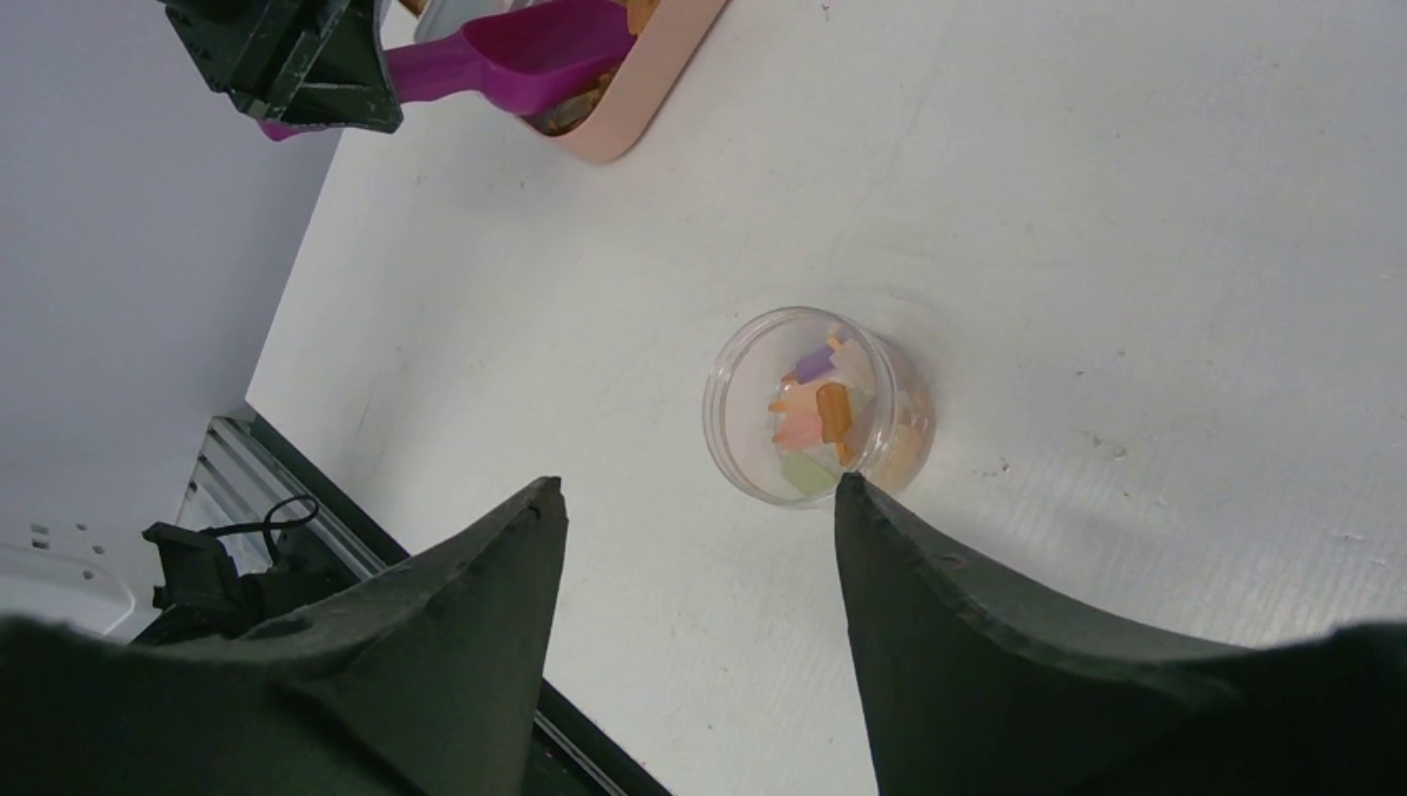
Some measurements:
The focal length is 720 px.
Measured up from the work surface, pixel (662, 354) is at 0.0 cm.
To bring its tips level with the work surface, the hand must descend 19.1 cm.
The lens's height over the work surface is 31.5 cm.
